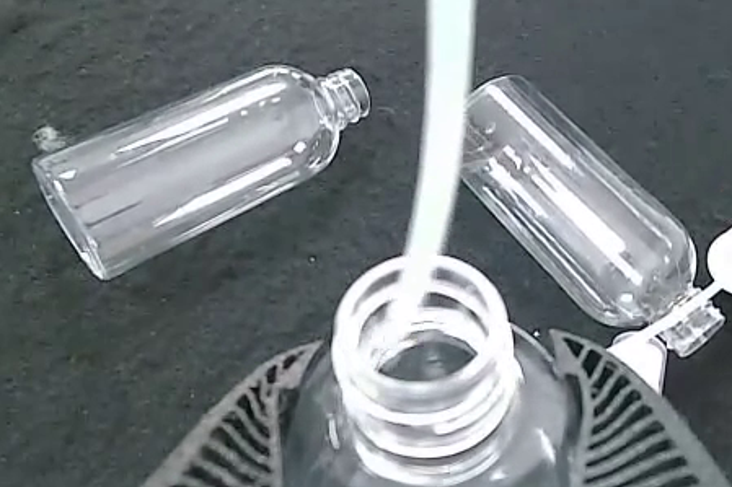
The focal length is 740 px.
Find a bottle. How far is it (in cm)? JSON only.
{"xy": [142, 188], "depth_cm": 22.3}
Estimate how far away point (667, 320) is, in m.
0.23
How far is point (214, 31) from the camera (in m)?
0.31
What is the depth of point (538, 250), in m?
0.25
